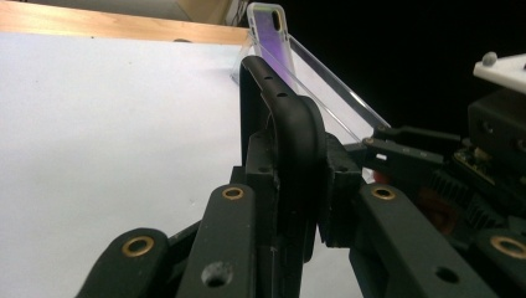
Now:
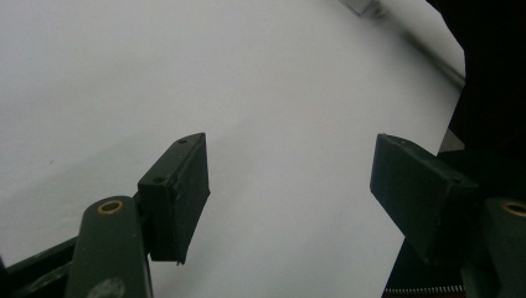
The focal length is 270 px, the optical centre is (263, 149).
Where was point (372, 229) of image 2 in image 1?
out of view
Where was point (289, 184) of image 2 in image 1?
out of view
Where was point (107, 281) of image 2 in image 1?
on the gripper
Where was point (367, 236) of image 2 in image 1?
out of view
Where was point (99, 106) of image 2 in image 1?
out of view
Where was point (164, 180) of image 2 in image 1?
on the gripper
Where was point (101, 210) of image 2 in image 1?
on the gripper
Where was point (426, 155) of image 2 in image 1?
on the gripper
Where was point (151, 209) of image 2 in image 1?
on the gripper
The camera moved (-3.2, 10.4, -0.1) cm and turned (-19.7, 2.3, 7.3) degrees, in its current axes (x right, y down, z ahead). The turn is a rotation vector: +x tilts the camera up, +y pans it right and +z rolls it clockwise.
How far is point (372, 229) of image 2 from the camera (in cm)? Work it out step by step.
Same point in image 1: out of view, so can't triangulate
Depth ≈ 19.7 cm
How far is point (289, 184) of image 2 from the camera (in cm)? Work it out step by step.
Same point in image 1: out of view, so can't triangulate
Depth ≈ 18.4 cm
